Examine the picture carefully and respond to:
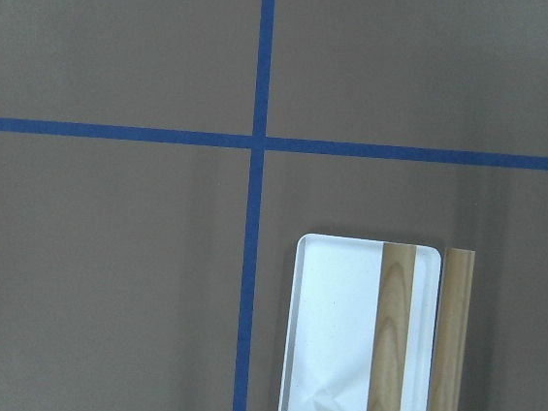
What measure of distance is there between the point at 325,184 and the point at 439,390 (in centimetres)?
16.2

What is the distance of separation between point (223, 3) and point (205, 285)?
0.21 m

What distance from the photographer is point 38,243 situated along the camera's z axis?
33.4 cm

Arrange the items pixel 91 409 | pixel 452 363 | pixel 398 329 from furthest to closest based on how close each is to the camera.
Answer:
pixel 91 409 → pixel 452 363 → pixel 398 329

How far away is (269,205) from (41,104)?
18.8cm

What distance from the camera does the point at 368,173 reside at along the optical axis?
343mm

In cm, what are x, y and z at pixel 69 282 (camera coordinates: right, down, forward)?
(-15.2, 5.7, 33.3)

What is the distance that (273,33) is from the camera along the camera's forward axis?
34.6cm

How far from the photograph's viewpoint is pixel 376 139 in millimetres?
344

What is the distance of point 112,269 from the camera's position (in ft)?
1.10

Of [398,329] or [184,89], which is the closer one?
[398,329]

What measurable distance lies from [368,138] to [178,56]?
156 mm

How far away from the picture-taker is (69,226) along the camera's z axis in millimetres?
335

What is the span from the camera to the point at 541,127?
0.35 m

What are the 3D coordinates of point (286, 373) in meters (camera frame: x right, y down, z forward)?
(0.009, 0.125, 0.333)

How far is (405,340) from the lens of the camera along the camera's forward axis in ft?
0.67

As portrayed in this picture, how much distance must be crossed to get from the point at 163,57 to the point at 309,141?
5.03 inches

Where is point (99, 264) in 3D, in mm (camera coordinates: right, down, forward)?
(-130, 44, 334)

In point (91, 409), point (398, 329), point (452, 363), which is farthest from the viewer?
point (91, 409)

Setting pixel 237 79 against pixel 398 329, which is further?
pixel 237 79

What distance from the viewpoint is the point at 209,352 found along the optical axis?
0.33 meters

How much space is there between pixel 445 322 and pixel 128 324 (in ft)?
0.73
